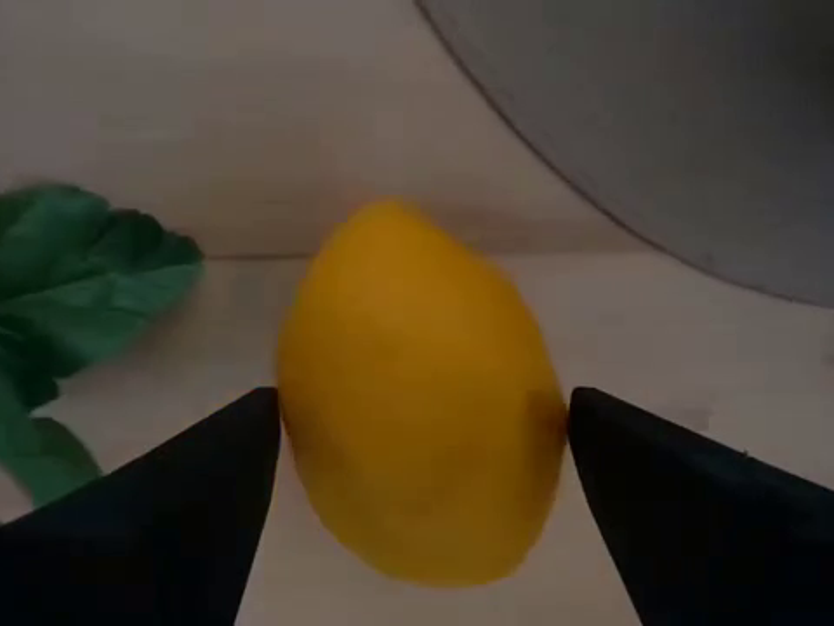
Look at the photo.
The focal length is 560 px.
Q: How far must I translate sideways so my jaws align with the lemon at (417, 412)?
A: Left: 3 mm
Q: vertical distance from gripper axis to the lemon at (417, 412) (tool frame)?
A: Up: 6 mm
